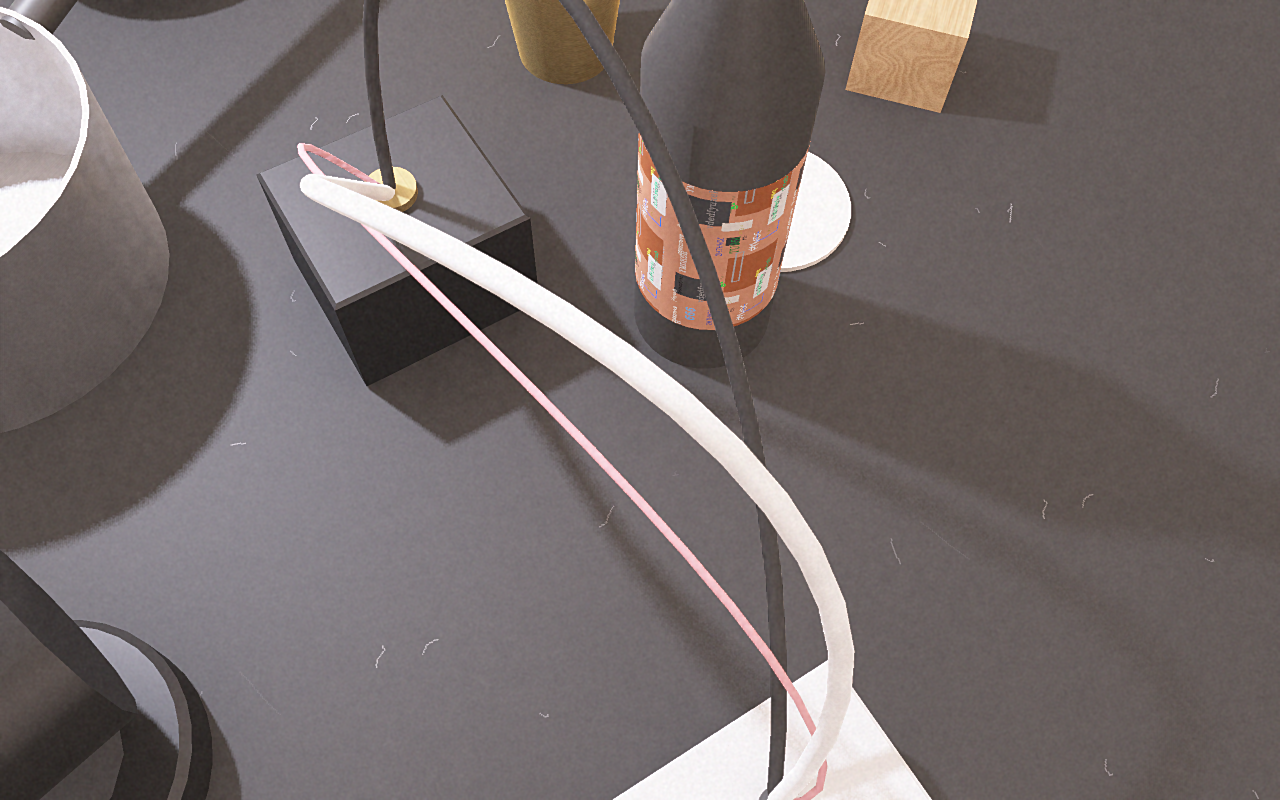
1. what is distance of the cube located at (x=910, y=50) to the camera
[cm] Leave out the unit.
65.0
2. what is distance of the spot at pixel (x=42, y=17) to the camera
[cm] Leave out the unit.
55.7
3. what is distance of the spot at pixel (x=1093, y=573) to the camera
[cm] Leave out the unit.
54.2
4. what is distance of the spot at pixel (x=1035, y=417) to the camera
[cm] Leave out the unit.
58.3
